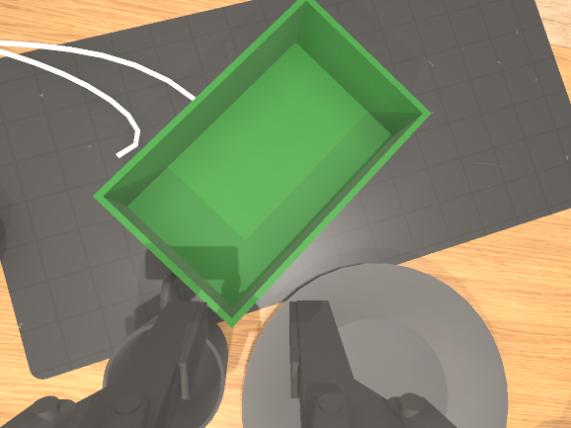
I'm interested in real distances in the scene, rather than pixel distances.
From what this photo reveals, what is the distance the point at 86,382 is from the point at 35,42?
33.2 cm

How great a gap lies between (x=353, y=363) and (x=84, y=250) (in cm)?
28.5

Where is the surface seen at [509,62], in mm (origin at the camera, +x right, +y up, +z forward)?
(250, 169, 478)

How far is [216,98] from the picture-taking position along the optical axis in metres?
0.385

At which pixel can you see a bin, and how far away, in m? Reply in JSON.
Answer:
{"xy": [264, 158], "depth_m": 0.435}

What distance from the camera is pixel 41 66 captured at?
16.53 inches

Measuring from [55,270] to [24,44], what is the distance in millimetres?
222

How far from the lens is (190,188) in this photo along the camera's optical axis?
0.425 meters

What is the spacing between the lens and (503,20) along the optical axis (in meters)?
0.482

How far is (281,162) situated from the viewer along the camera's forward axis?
43.7 cm

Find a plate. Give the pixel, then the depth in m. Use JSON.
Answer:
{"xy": [386, 354], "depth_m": 0.428}

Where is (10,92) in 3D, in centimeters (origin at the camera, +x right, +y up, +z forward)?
(-26.9, 11.9, 41.9)

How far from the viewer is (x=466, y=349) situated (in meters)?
0.429

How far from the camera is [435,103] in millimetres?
464

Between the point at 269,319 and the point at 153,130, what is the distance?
0.726ft

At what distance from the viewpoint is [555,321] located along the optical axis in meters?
0.454
